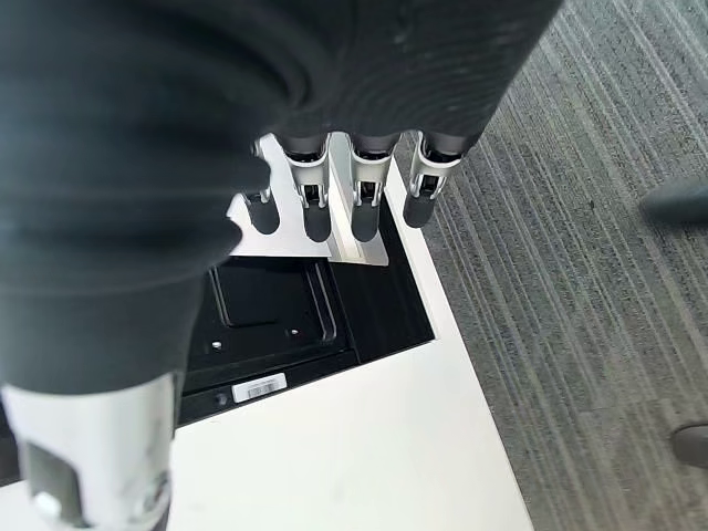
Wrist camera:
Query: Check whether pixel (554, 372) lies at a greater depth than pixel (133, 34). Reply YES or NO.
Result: YES
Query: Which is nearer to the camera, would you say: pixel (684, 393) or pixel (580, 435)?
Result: pixel (684, 393)
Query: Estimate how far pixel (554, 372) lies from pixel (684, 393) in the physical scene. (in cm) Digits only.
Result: 17.5
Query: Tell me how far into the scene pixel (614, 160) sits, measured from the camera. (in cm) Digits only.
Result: 58.5
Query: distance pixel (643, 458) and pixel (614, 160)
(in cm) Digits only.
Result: 49.2
